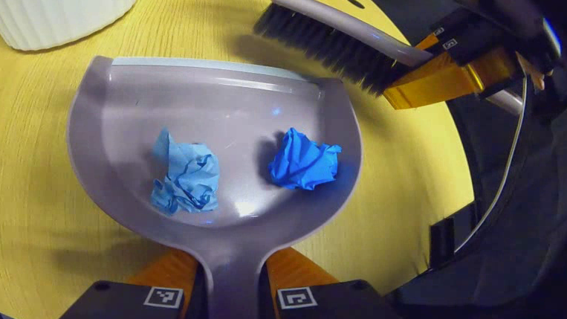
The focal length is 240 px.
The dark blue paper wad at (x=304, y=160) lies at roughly 0.157 m from the camera.
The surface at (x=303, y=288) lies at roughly 0.080 m from the camera.
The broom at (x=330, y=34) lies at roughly 0.162 m from the camera.
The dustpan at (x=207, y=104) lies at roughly 0.160 m from the camera.
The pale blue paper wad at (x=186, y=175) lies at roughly 0.134 m from the camera.
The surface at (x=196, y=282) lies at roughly 0.086 m from the camera.
